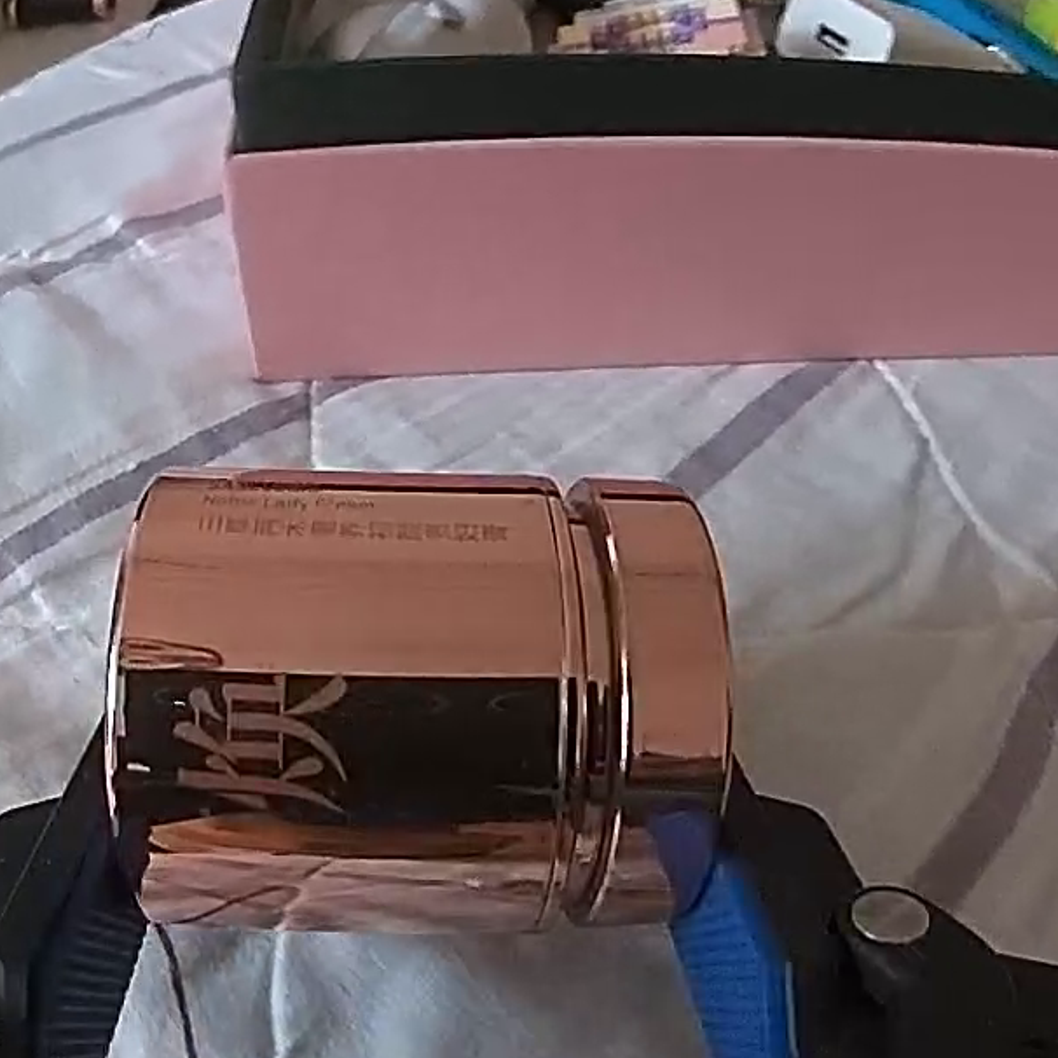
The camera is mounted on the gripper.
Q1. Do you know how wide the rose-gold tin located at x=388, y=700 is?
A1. Somewhere near 0.051 m.

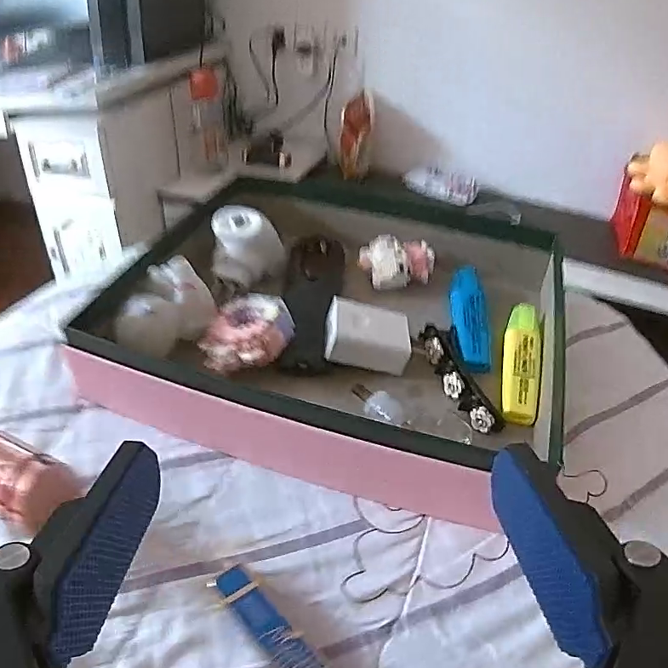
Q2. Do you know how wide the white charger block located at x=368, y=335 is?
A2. Somewhere near 0.052 m.

